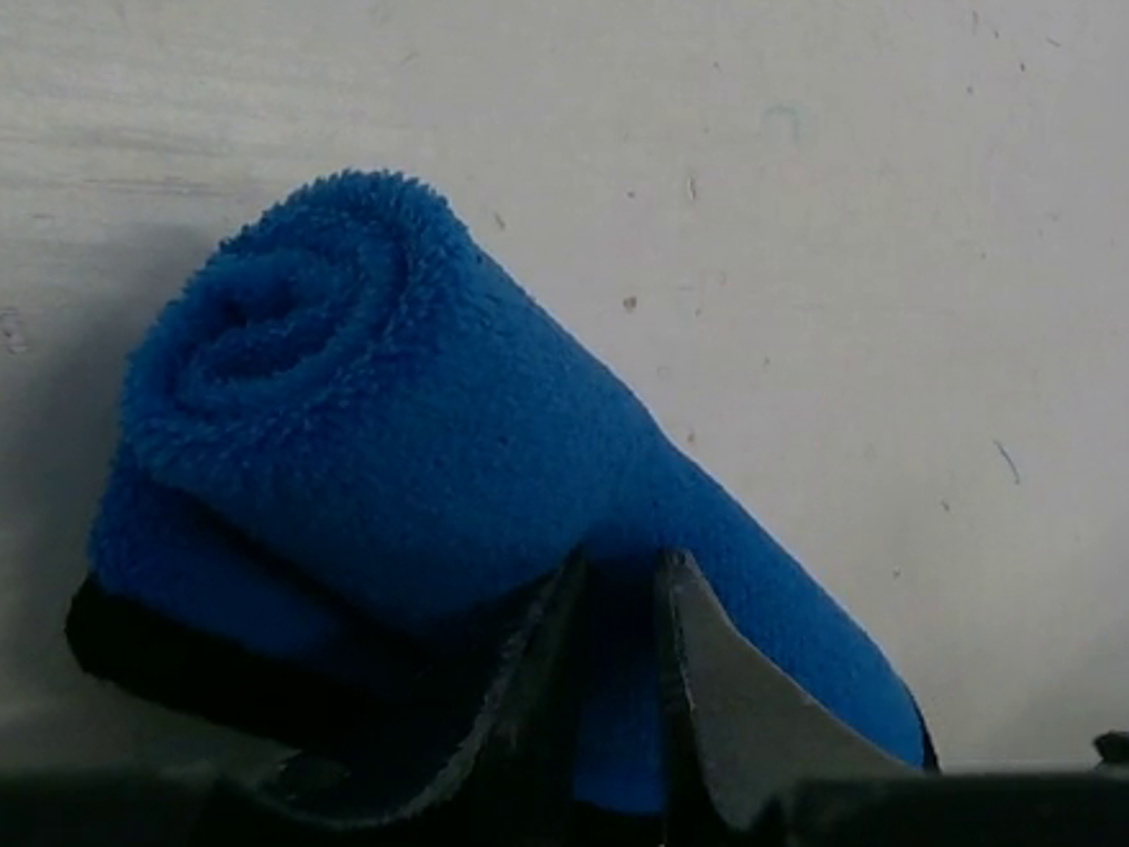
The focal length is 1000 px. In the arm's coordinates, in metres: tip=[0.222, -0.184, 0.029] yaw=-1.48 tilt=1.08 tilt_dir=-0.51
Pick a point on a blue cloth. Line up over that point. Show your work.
Blue cloth: pixel (352, 396)
Spot straight below the gripper: (505, 541)
Error right in the image ~ -0.049 m
Error up in the image ~ 0.026 m
Image right, in the arm's axes = (cos(yaw), sin(yaw)) = (cos(-1.48), sin(-1.48)) = (0.091, -0.996)
Image up, in the arm's axes = (-sin(yaw), cos(yaw)) = (0.996, 0.091)
Move = error right * image right + error up * image up = -0.049 * (0.091, -0.996) + 0.026 * (0.996, 0.091) = (0.021, 0.051) m
New position = tip + move = (0.222, -0.184) + (0.021, 0.051) = (0.243, -0.133) m
Length of the move = sqrt(0.021**2 + 0.051**2) = 0.055 m
Lined up before the move (within 0.02 m)? 0.055 >= 0.02, so no
